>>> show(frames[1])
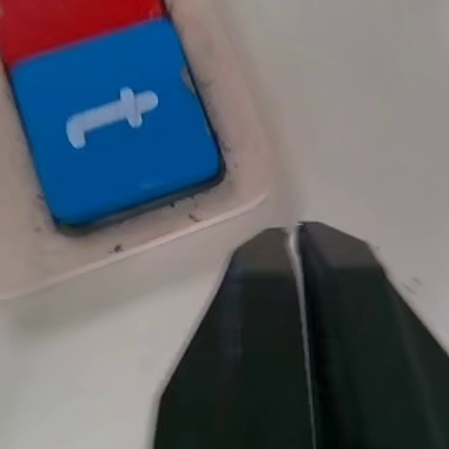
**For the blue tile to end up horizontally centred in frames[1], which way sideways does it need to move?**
Right

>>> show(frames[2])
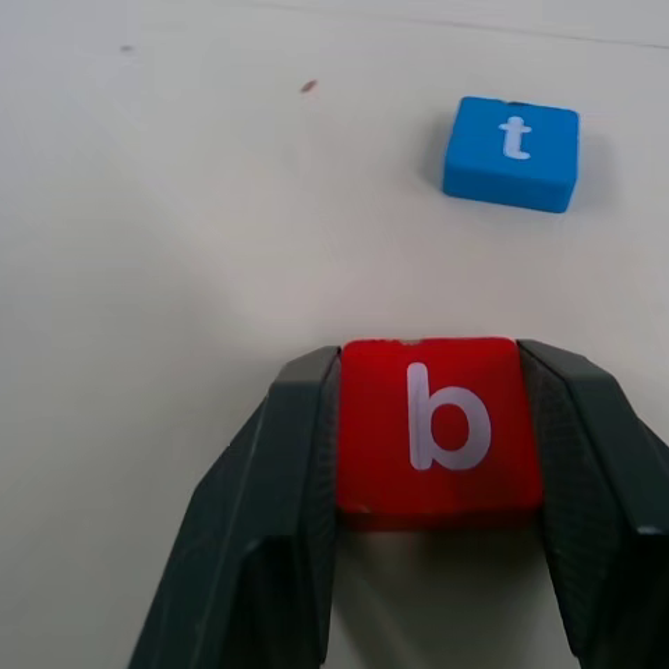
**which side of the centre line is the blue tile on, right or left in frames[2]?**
Right

